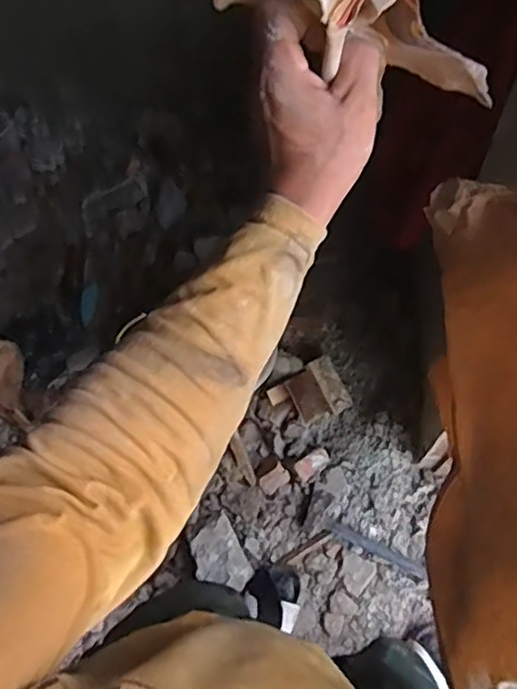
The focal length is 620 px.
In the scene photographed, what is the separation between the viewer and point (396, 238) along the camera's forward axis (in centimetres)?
133.8

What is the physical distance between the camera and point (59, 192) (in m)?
1.68

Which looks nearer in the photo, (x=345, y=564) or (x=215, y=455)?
(x=215, y=455)

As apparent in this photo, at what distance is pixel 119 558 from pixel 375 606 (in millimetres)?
1028

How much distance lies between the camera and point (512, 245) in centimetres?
50.5

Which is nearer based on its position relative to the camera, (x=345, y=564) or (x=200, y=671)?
(x=200, y=671)

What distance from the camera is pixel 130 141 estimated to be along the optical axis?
1649mm

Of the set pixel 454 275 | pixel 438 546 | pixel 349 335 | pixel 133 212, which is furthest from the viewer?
pixel 133 212

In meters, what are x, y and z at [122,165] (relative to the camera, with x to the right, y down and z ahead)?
(-0.360, -0.479, 1.644)

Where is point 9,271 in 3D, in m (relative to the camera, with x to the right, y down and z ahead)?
(-0.630, -0.195, 1.640)

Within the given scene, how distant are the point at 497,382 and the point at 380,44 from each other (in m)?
0.29

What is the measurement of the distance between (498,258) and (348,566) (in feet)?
2.97

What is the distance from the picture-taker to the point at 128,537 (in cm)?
35.5

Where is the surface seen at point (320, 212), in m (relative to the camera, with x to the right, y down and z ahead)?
(0.035, -0.075, 0.345)

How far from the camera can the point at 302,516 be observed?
1.30 metres

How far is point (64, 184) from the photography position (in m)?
1.70

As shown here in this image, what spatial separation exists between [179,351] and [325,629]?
1068 millimetres

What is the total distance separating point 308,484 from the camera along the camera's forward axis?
4.308ft

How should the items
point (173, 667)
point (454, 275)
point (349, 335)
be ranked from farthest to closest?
point (349, 335)
point (454, 275)
point (173, 667)

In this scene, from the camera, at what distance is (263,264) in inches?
13.55

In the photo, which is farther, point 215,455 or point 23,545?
point 215,455

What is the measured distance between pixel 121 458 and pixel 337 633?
105.6 cm

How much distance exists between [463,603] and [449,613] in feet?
0.10
